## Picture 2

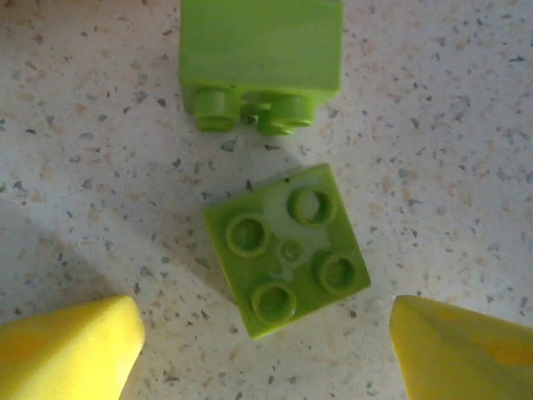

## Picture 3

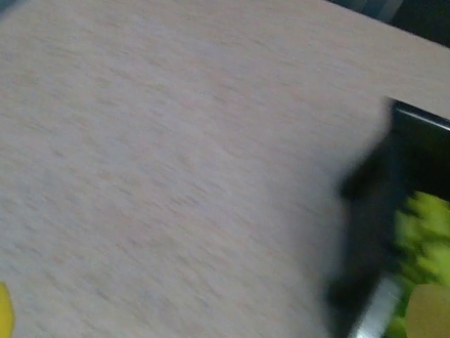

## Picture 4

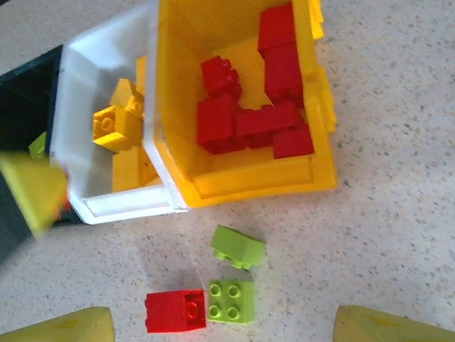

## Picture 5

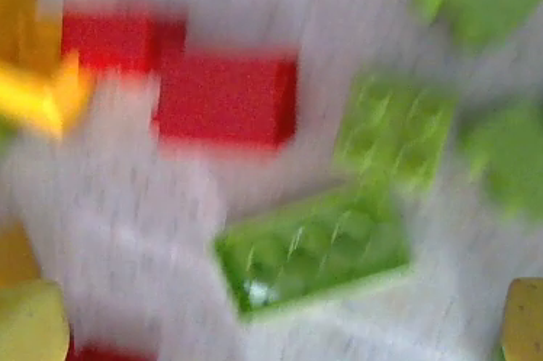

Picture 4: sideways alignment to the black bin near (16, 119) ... 24.5 cm left
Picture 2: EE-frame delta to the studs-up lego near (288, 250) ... 0.6 cm right, then 2.5 cm up, then 0.5 cm back
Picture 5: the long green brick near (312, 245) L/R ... right
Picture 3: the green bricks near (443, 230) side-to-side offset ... 16.5 cm right
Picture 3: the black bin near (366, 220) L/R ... right
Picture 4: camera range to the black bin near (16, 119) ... 39.8 cm
